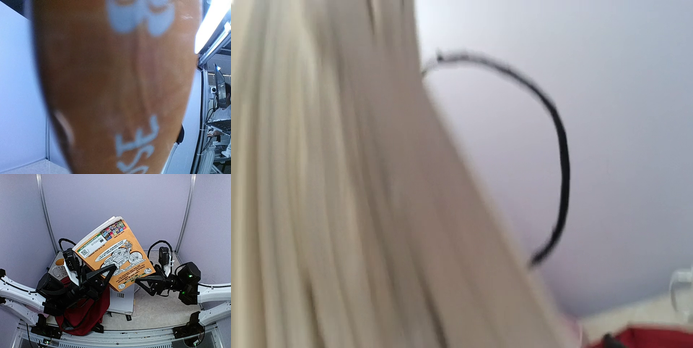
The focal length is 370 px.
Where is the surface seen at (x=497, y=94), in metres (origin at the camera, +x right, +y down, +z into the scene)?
(0.077, -0.159, 0.722)

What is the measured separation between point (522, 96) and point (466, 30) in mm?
172

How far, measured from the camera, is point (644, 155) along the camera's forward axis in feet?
2.381

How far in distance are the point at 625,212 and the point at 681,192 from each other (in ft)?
0.452

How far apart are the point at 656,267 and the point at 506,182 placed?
399 millimetres

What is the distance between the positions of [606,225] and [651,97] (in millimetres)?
284

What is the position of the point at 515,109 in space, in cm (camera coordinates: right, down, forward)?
(11.3, -12.8, 72.5)

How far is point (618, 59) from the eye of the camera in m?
0.700

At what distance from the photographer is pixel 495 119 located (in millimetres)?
730

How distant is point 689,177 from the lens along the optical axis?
727 millimetres

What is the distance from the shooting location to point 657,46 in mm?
692

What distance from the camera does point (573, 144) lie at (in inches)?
28.72

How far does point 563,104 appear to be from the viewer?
0.719 metres

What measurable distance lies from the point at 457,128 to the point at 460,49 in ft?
0.523

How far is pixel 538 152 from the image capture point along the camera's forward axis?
0.735 metres

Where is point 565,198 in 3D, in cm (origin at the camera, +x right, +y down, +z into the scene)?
(22.1, 4.9, 74.2)

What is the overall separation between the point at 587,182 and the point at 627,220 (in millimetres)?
125

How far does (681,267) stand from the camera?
754mm
